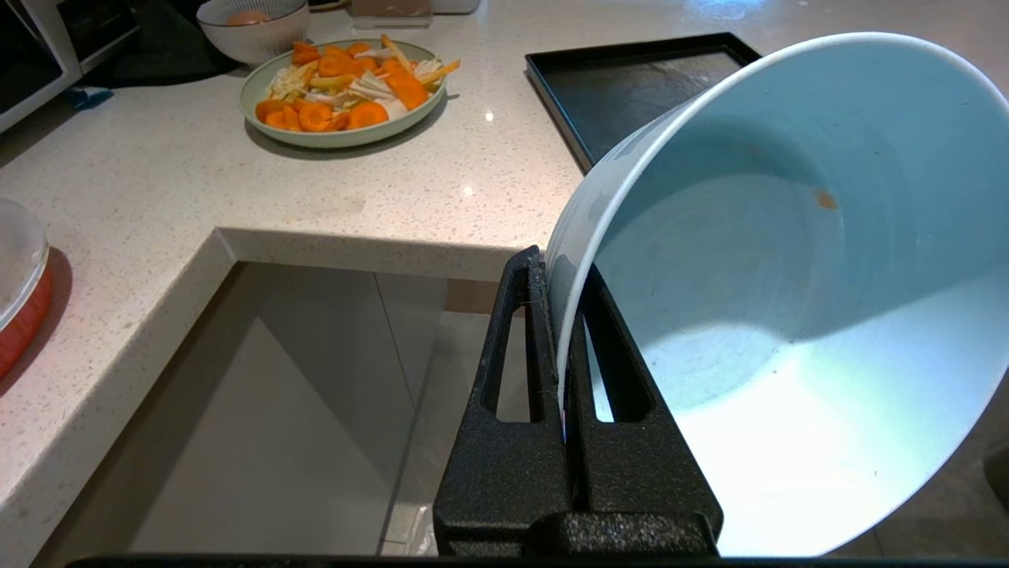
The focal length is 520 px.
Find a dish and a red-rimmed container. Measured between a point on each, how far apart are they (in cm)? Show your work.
Dish: pixel (278, 81), depth ~ 50.0 cm
Red-rimmed container: pixel (26, 281), depth ~ 30.5 cm
Offset in the image plane ~ 20.9 cm
Depth offset = 50.0 - 30.5 = 19.5 cm
Distance = sqrt(offset in the image plane**2 + depth offset**2) = sqrt(20.9**2 + 19.5**2) = 28.6 cm
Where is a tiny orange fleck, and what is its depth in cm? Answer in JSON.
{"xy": [824, 199], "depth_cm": 19.9}
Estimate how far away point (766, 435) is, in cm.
20.6
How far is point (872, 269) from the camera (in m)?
0.20
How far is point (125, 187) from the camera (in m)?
0.43
